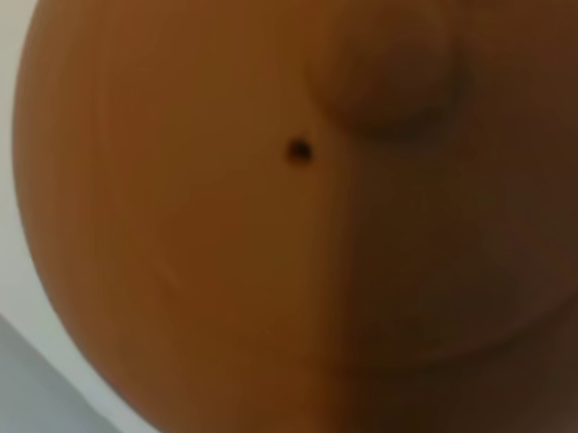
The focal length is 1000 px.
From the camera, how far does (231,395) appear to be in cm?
9.6

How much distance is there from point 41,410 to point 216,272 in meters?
0.26

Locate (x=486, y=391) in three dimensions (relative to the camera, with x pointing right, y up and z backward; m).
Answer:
(0.019, -0.017, -0.095)

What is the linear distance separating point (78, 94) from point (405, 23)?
3.3cm

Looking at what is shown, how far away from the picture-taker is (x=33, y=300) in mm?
307

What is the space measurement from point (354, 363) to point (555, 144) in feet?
0.09

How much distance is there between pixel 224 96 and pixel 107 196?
1.5 cm

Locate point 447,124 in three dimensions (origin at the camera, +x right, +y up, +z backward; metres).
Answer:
(0.014, 0.008, -0.092)

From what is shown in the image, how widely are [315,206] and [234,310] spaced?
1.2 centimetres

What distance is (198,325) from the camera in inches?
3.71

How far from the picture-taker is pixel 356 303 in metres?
0.09

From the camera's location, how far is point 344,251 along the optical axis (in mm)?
92

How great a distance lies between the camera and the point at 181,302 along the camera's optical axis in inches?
3.71

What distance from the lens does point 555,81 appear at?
0.09 metres

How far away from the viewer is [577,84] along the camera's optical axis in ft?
0.31

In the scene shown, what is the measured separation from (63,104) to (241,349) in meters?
0.03

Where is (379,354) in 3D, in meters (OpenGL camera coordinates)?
(0.008, -0.013, -0.092)

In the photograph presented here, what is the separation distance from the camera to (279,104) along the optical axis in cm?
9.2
